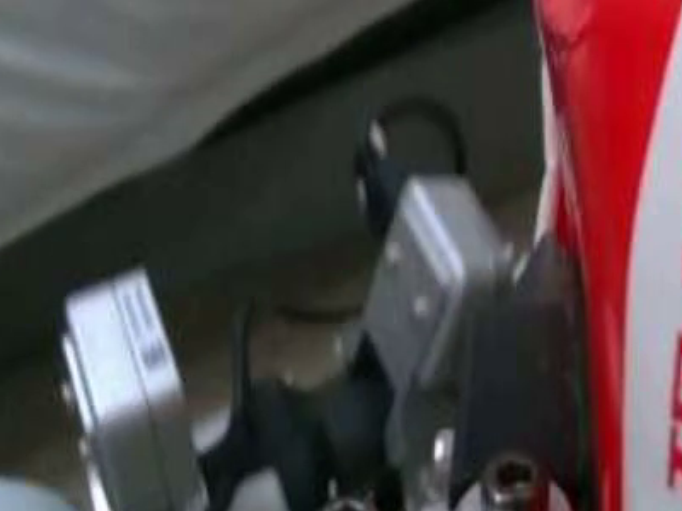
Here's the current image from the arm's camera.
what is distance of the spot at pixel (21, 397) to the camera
39.2 inches
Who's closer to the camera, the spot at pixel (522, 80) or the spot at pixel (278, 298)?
The spot at pixel (522, 80)
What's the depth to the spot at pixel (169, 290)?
37.1 inches
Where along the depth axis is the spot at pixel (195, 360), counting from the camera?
37.6 inches
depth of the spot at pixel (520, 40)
30.9 inches
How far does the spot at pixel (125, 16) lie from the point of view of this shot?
25.8 inches
